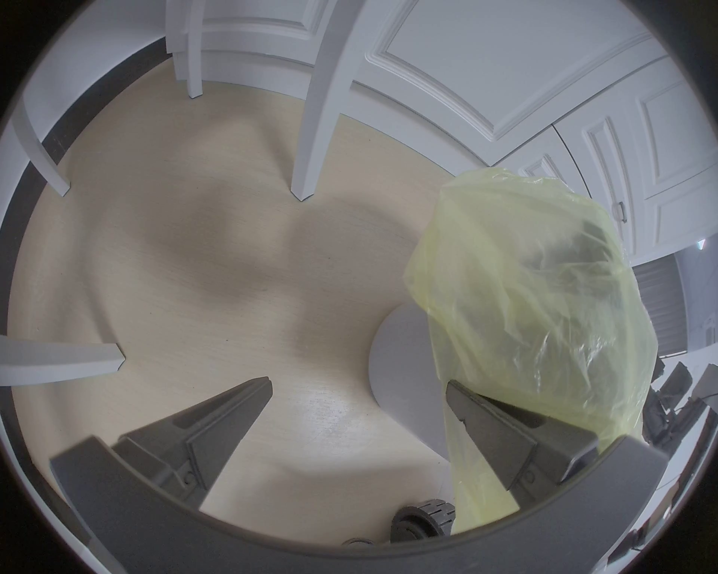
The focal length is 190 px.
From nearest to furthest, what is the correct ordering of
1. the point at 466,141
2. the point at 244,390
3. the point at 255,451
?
the point at 244,390, the point at 255,451, the point at 466,141

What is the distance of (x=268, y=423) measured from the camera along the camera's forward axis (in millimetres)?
183

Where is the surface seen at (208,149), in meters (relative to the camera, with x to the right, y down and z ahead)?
(-0.237, -0.218, 0.214)

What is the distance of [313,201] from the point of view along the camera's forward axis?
0.867 feet

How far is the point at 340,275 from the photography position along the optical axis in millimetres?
257

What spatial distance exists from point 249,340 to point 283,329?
41mm

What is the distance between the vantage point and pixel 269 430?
0.596ft

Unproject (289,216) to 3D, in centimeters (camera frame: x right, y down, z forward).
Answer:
(-9.5, -9.7, 24.6)

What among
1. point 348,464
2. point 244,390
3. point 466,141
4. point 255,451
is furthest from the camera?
point 466,141

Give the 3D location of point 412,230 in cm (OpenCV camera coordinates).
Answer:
(9.3, -10.2, 32.7)

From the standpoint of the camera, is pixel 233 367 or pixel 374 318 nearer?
pixel 233 367

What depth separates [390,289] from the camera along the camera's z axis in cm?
28.2

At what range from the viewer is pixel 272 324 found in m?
0.212

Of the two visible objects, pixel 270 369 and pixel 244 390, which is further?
pixel 270 369

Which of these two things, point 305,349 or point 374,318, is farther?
point 374,318

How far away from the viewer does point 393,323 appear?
0.792 ft

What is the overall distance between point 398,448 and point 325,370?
6.68 inches

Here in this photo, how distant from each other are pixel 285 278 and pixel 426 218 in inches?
10.91

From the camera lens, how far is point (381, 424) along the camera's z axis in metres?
0.232

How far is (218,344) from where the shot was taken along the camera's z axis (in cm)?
18.4

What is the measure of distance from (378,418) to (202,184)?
40.8 cm

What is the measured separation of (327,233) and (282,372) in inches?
7.47

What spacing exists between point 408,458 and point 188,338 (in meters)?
0.346
